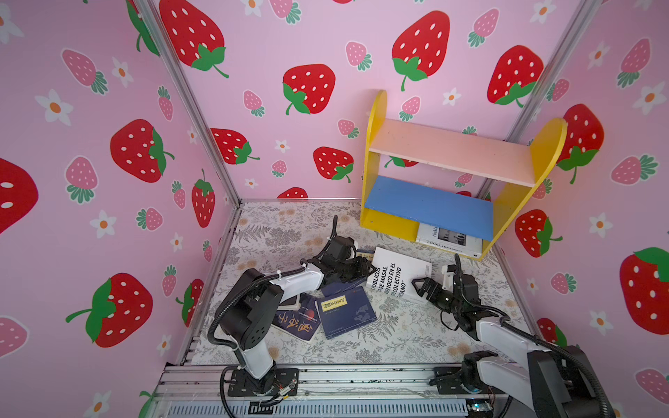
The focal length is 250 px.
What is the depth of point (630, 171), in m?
0.601
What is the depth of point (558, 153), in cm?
65.7
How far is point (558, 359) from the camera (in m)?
0.466
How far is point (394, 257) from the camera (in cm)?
96.9
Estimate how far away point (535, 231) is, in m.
0.904
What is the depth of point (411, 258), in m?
0.965
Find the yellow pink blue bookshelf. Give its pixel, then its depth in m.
(395, 205), 1.038 m
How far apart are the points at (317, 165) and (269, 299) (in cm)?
76.9
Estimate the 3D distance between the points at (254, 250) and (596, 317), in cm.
112.8
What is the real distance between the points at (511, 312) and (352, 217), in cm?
70.9
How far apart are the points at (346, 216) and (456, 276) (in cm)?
57.4
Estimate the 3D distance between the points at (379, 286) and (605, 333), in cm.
61.0
